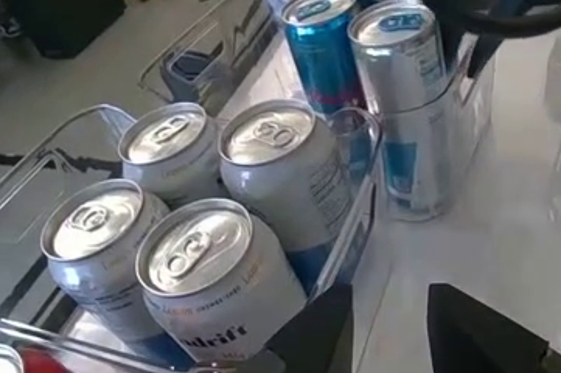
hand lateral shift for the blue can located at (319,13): 1.3 inches left.
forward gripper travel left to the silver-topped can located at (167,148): 7.0 inches.
